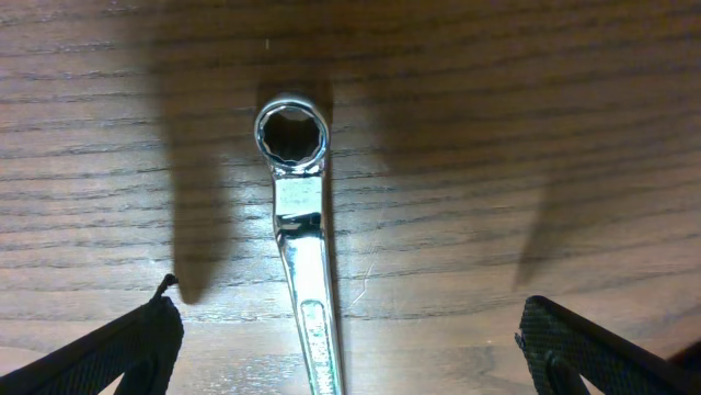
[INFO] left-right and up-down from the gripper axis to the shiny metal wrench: 1.2 cm to the left; 5.2 cm up.
